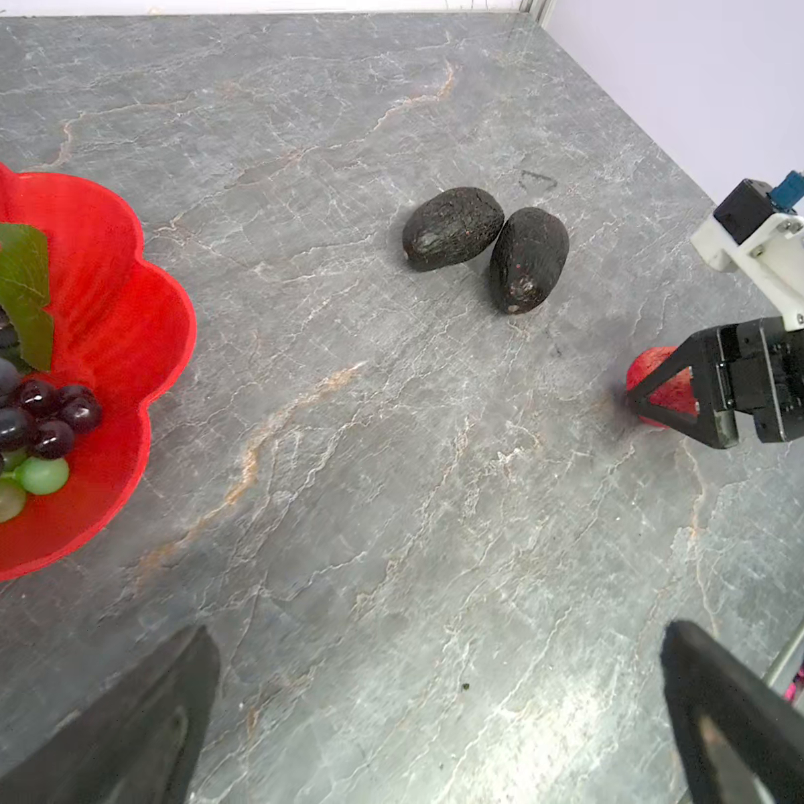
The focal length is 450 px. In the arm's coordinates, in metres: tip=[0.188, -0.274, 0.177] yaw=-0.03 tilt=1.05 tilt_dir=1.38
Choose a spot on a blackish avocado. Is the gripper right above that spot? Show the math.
Blackish avocado: at (453, 224)
Going straight down, the gripper lands at: (335, 684)
Gap right in the image: about 0.054 m
Gap up in the image: about 0.276 m
Image right, in the arm's axes = (cos(yaw), sin(yaw)) = (cos(-0.03), sin(-0.03)) = (1.000, -0.030)
Image up, in the arm's axes = (-sin(yaw), cos(yaw)) = (0.030, 1.000)
Move = gap right * image right + gap up * image up = 0.054 * (1.000, -0.030) + 0.276 * (0.030, 1.000) = (0.062, 0.274) m
Goal = tip + move = (0.188, -0.274) + (0.062, 0.274) = (0.250, 0.000) m
Length of the move = sqrt(0.062^2 + 0.274^2) = 0.281 m
Lined up (within 0.02 m)? 0.281 >= 0.02, so no
